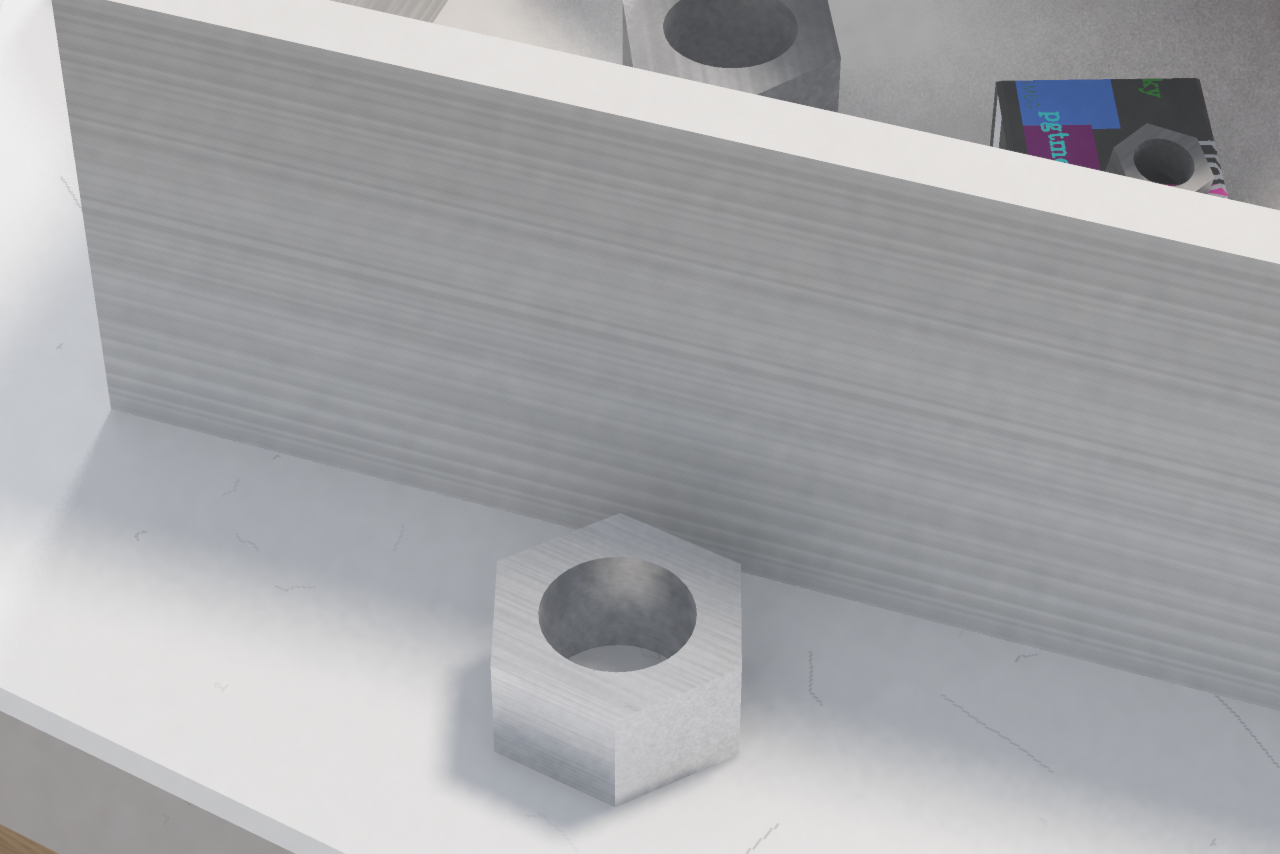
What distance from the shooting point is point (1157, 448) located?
1.387 ft

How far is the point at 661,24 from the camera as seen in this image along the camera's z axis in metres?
0.523

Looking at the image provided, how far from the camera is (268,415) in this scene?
47.7 centimetres

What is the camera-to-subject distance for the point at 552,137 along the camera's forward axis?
0.424 meters

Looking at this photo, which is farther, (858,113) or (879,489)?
(858,113)

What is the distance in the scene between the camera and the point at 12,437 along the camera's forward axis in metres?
0.484

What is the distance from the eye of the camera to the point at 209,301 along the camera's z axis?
466 mm

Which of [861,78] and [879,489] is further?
[861,78]

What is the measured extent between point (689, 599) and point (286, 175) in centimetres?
7.7

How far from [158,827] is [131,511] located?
50 millimetres

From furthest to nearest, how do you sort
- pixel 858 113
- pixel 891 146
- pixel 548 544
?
1. pixel 858 113
2. pixel 548 544
3. pixel 891 146

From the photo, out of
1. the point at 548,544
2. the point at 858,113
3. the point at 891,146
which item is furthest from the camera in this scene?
the point at 858,113

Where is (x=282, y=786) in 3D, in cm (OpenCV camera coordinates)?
(-4.6, 4.7, 43.6)

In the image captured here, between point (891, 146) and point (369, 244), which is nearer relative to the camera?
point (891, 146)

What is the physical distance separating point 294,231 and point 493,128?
3.9 centimetres

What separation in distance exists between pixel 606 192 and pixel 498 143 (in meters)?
0.015

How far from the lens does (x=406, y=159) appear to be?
43.5 cm

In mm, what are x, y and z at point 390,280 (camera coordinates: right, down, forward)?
(-33, -20, 451)

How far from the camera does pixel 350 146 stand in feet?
1.434

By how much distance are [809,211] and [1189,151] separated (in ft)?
0.278

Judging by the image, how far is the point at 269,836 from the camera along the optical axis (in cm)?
43.2

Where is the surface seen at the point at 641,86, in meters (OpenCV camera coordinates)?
(0.000, -0.043, 0.422)
